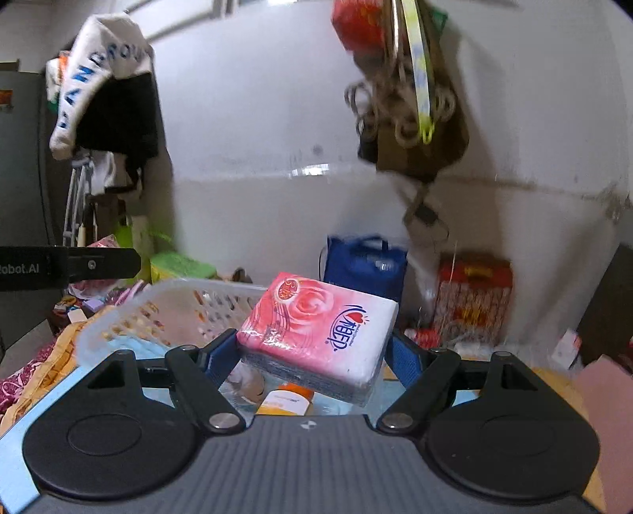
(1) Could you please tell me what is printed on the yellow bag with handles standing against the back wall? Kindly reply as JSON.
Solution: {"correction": "The bag with handles against the back wall is blue, not yellow", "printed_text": "not legible"}
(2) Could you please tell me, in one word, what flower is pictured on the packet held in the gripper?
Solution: Rose
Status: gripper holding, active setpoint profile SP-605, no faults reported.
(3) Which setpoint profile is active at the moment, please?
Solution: Profile SP-605 is active.
(4) Depth comparison between the spot at column 466, row 295 and the orange-capped bottle near column 287, row 399: which is farther?
Solution: spot at column 466, row 295
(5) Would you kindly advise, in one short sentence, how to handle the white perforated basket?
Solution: Grip it firmly by the rim and keep it level so nothing inside spills out.
